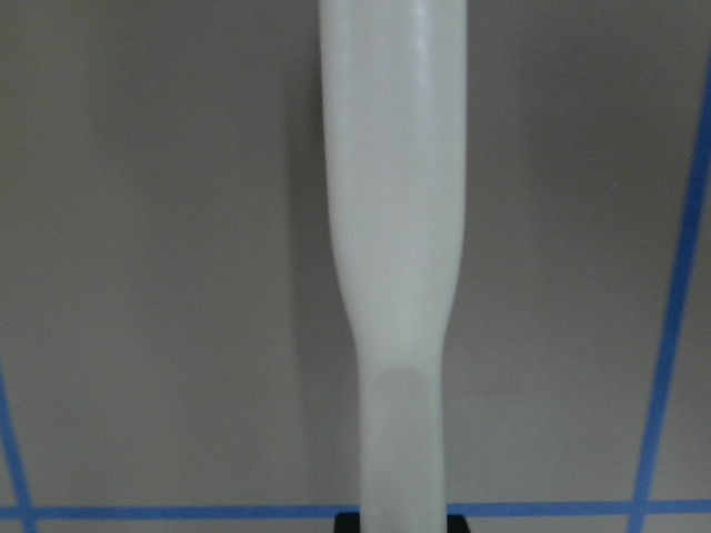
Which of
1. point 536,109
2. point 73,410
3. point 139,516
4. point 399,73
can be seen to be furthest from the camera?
point 139,516

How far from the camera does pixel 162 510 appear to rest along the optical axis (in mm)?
331

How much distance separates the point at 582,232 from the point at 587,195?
0.020 metres

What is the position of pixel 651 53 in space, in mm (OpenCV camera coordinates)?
(144, -103, 250)

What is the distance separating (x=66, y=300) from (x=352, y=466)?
19.6 centimetres

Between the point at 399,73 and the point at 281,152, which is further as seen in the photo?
the point at 281,152

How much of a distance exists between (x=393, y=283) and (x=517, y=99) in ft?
0.526

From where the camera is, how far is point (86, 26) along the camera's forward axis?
0.830 feet

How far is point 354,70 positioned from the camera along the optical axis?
0.462ft

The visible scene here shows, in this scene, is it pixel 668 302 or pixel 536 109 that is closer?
pixel 536 109

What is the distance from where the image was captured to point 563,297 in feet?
0.939

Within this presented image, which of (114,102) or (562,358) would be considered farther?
(562,358)

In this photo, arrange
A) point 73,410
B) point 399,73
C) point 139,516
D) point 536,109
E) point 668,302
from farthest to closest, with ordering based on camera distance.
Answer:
point 139,516, point 73,410, point 668,302, point 536,109, point 399,73

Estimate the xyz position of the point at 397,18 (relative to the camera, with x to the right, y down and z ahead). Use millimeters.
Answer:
(11, -66, 138)

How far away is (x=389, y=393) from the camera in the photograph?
0.476 ft

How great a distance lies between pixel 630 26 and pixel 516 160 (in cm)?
8.1

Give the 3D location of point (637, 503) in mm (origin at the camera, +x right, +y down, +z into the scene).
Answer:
(177, 151, 322)

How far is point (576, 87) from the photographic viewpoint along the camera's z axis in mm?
255

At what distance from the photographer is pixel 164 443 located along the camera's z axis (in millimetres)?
318

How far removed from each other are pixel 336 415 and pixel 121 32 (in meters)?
0.237

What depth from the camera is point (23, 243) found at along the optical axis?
11.20 inches

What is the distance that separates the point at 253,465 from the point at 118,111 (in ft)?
0.722

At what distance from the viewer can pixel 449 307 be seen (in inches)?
6.04
